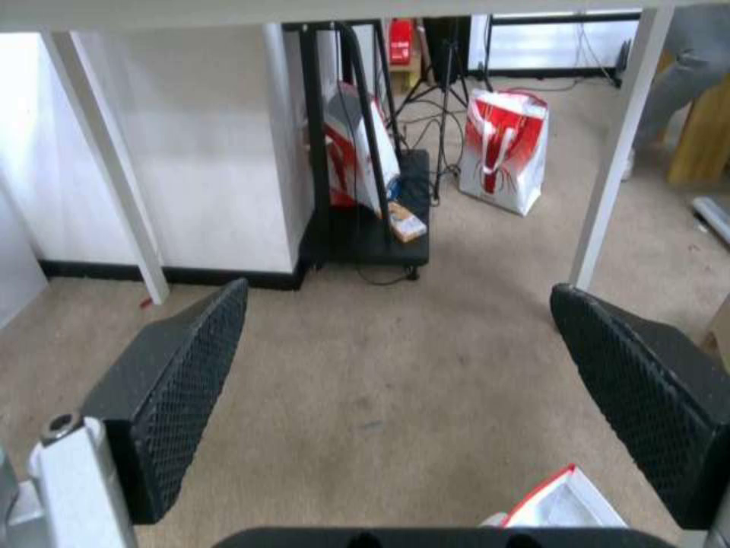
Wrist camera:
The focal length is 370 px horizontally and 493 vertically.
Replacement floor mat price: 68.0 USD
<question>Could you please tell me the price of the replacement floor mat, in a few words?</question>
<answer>68.0 USD</answer>
<question>Tell me the distance from the viewpoint to the bag near [566, 503]. Measure in meters. Just the number.</question>
<answer>0.435</answer>
<question>depth from camera for point [397, 371]
Measure in meters. Just the number.</question>
<answer>0.938</answer>
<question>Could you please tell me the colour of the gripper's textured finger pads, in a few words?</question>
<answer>Black</answer>
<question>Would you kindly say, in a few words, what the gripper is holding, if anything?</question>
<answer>Nothing; it's empty</answer>
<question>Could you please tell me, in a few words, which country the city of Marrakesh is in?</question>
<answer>Morocco</answer>
<question>Say how far point [404, 234] is from the bag near [566, 503]. Measure in meters. Just the number.</question>
<answer>0.814</answer>
<question>How far away does point [122, 271] sit from the point where this was shot (meters)? Just the number.</question>
<answer>1.219</answer>
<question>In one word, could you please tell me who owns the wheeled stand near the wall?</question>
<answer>Unknown</answer>
